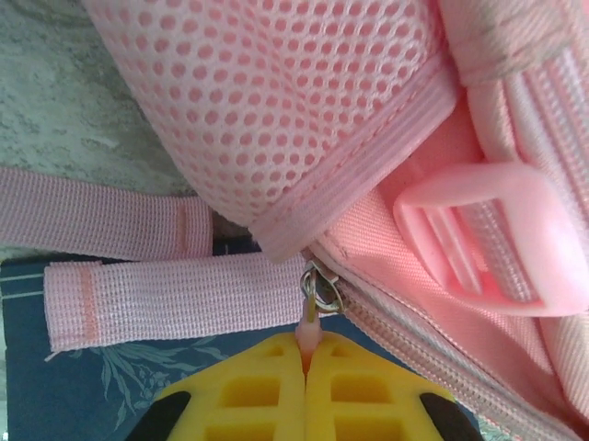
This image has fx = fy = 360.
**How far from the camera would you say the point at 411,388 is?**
The camera is 6.4 centimetres from the point at 411,388.

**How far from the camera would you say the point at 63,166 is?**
The camera is 11.6 centimetres from the point at 63,166.

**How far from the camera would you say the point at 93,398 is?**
The camera is 11.2 centimetres from the point at 93,398.

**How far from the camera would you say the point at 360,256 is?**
The camera is 7.9 centimetres from the point at 360,256.

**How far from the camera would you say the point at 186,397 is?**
The camera is 6.2 centimetres from the point at 186,397.

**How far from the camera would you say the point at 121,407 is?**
The camera is 11.5 centimetres from the point at 121,407.

